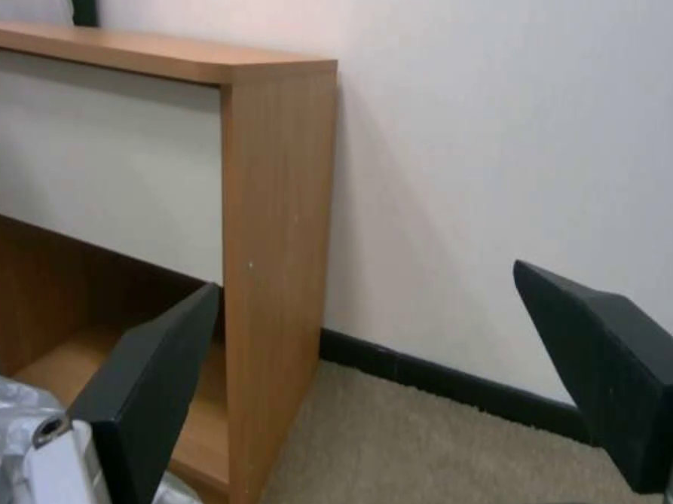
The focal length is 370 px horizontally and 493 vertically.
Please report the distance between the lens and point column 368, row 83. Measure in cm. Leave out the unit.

59.7

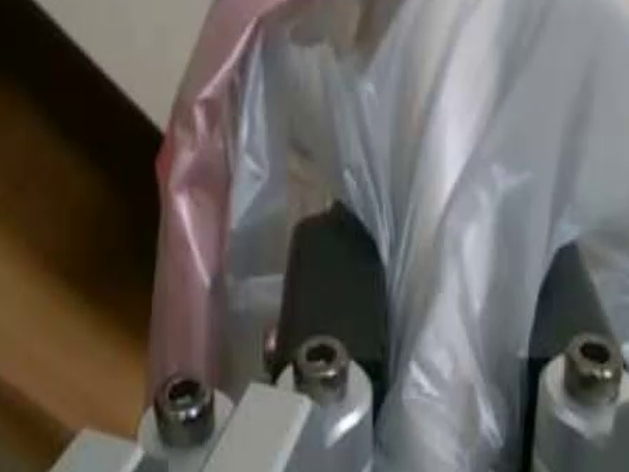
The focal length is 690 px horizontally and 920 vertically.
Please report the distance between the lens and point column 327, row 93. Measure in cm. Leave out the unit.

11.9

